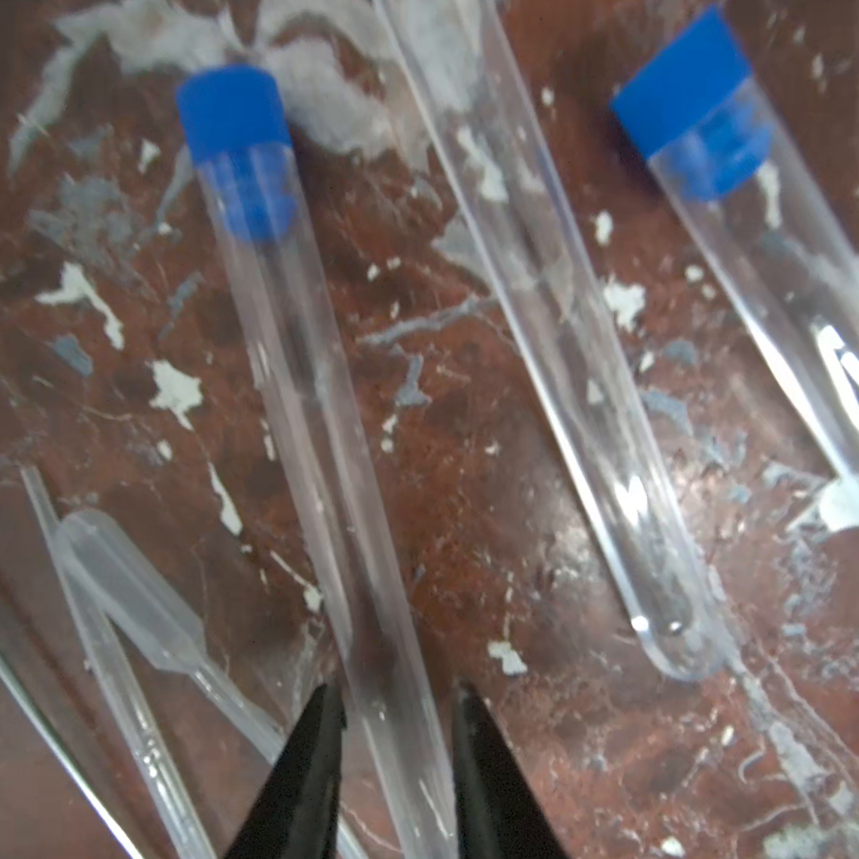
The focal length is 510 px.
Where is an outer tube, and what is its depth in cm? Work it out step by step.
Pixel: (286, 352)
Edges: (289, 487), (371, 463)
Span in pixels = √((371 − 289)² + (487 − 463)²) = 85 px
Actual span ≈ 1.7 cm
Depth = focal length × actual span ÷ span in pixels = 510 × 1.7 ÷ 85 = 10.2 cm
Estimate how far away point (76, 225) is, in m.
0.091
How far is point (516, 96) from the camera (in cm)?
8.2
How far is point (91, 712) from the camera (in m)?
0.112
